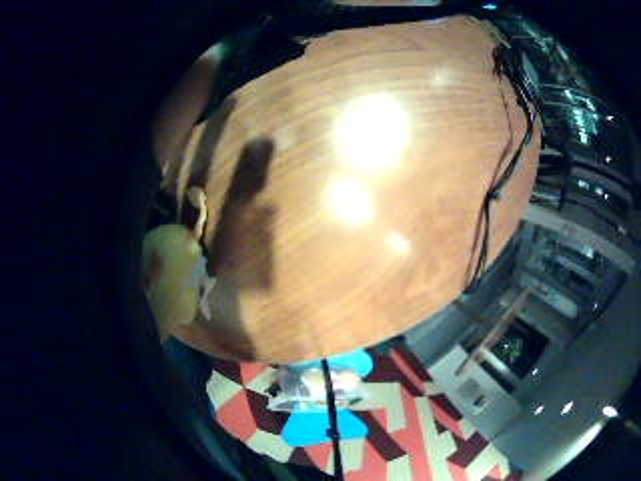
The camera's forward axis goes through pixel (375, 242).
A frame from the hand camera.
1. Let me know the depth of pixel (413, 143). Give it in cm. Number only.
8.1
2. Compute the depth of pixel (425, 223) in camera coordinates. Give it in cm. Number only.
10.5
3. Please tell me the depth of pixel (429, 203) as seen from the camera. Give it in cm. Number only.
10.0
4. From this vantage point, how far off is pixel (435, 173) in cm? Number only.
9.2
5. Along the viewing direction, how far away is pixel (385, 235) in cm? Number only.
9.4
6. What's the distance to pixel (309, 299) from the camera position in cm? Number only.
8.8
